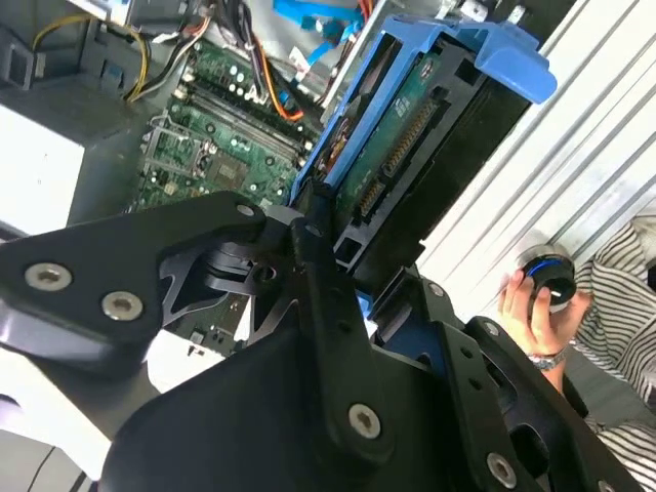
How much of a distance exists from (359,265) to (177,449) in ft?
0.290

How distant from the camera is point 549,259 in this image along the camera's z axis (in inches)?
19.55

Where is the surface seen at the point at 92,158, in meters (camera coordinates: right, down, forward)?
(-0.205, -0.075, 0.355)

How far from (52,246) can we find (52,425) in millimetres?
29

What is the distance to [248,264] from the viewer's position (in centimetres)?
11.5

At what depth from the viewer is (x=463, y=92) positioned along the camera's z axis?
10.9cm

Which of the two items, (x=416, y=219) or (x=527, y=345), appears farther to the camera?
(x=527, y=345)

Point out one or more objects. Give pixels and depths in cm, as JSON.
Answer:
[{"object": "disk", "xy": [410, 134], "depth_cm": 11.8}]

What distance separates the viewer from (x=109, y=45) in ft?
1.418

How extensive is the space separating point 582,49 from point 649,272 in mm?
503

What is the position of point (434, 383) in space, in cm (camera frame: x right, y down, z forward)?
(2.3, 3.0, 8.8)

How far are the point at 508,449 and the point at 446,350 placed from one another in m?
0.024

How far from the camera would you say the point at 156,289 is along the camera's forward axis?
0.239ft

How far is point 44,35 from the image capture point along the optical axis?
1.180 ft

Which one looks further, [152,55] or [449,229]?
[449,229]

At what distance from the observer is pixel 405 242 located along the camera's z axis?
131 mm

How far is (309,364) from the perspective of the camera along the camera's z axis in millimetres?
72
